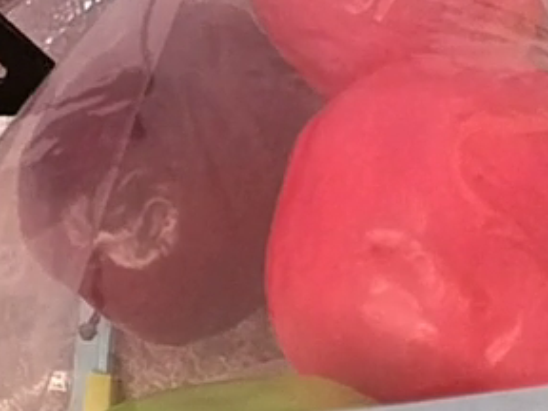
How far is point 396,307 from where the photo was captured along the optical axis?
0.091 m

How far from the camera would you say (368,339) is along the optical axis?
0.092 metres

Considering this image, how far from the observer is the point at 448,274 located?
90 millimetres

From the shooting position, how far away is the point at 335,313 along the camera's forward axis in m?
0.095

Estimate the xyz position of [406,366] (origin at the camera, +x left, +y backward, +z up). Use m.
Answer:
(-0.019, -0.090, -0.023)

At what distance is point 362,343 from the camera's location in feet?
0.304

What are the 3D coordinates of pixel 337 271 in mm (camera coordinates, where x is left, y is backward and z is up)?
(-9, -95, -10)

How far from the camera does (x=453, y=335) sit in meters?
0.088

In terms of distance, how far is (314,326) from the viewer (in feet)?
0.320

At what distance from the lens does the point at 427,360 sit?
0.089 meters

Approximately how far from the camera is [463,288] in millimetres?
89
